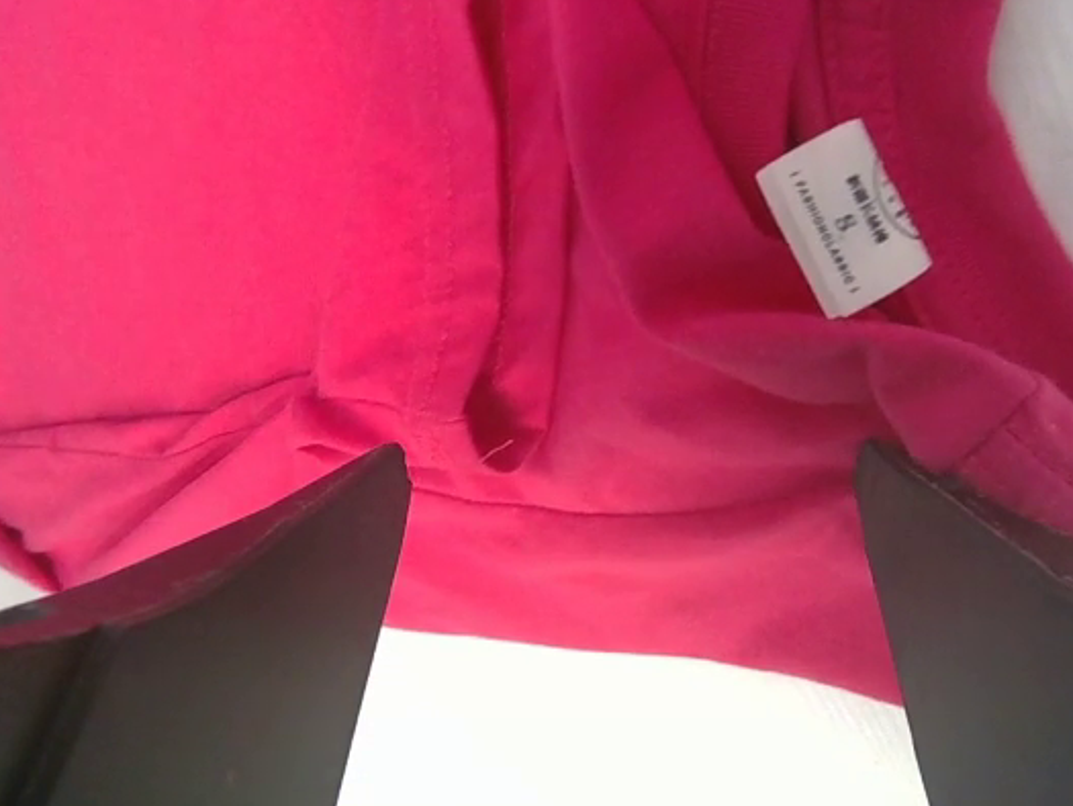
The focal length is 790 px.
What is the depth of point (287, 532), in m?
0.098
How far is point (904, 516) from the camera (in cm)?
12.3
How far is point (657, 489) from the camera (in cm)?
15.1
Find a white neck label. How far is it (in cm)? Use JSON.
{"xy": [851, 215], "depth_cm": 11.9}
